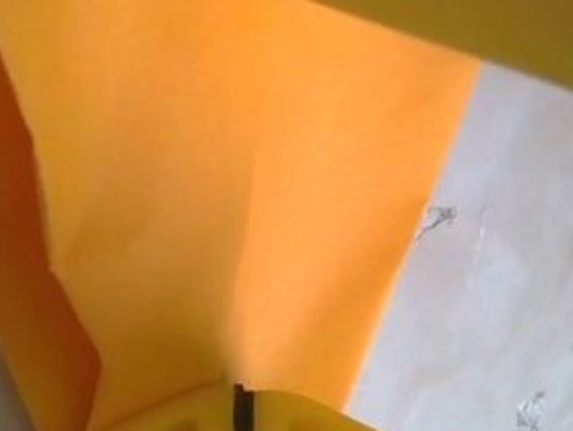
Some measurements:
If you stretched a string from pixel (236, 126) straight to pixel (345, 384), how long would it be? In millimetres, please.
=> My estimate is 42 millimetres.
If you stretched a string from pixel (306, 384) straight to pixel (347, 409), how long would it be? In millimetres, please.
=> My estimate is 14 millimetres.
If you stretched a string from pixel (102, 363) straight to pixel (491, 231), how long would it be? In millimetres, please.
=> My estimate is 67 millimetres.
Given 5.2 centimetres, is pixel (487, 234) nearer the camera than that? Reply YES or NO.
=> NO.
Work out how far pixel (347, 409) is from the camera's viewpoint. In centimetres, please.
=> 11.3 centimetres, roughly.
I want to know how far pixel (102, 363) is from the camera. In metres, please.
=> I'd say 0.079 metres.
